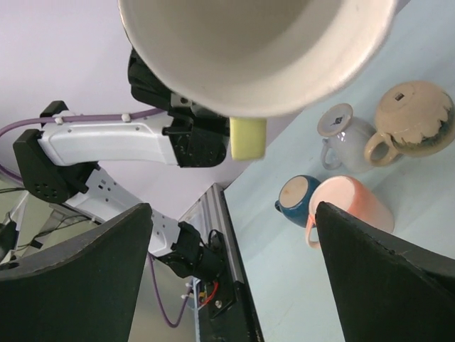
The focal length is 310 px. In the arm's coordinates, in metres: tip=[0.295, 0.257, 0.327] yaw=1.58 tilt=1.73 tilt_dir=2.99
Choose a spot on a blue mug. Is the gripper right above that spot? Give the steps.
Blue mug: pixel (291, 203)
Going straight down, the gripper lands: below the picture
Gap right in the picture ≈ -0.107 m
Gap up in the picture ≈ 0.267 m
Picture right, in the arm's axes = (cos(yaw), sin(yaw)) = (cos(1.58), sin(1.58)) = (-0.009, 1.000)
Picture up, in the arm's axes = (-sin(yaw), cos(yaw)) = (-1.000, -0.009)
Move = gap right × picture right + gap up × picture up = -0.107 × (-0.009, 1.000) + 0.267 × (-1.000, -0.009) = (-0.266, -0.109) m
New position = tip + move = (0.295, 0.257) + (-0.266, -0.109) = (0.029, 0.148) m
Distance to move = √((-0.266)² + (-0.109)²) = 0.287 m
Lined up (within 0.02 m)? 0.287 ≥ 0.02, so no
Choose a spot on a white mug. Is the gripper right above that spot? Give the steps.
White mug: pixel (256, 57)
Going straight down, the gripper lands: below the picture
Gap right in the picture ≈ 0.053 m
Gap up in the picture ≈ 0.021 m
Picture right, in the arm's axes = (cos(yaw), sin(yaw)) = (cos(1.58), sin(1.58)) = (-0.009, 1.000)
Picture up, in the arm's axes = (-sin(yaw), cos(yaw)) = (-1.000, -0.009)
Move = gap right × picture right + gap up × picture up = 0.053 × (-0.009, 1.000) + 0.021 × (-1.000, -0.009) = (-0.021, 0.053) m
New position = tip + move = (0.295, 0.257) + (-0.021, 0.053) = (0.274, 0.310) m
Distance to move = √((-0.021)² + 0.053²) = 0.057 m
Lined up (within 0.02 m)? 0.057 ≥ 0.02, so no
